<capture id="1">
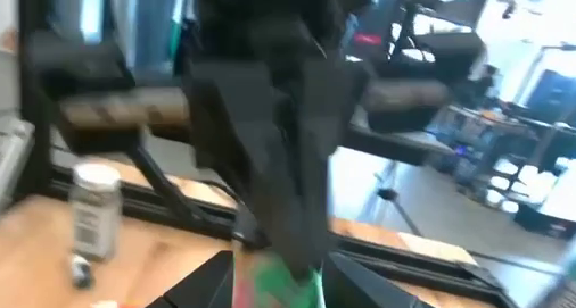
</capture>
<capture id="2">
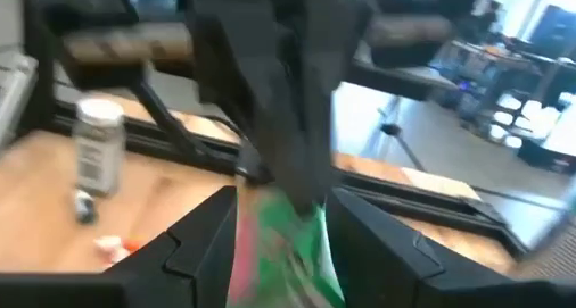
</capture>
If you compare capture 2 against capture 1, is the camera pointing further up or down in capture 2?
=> Down.
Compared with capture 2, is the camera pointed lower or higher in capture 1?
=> Higher.
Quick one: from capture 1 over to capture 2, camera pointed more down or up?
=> Down.
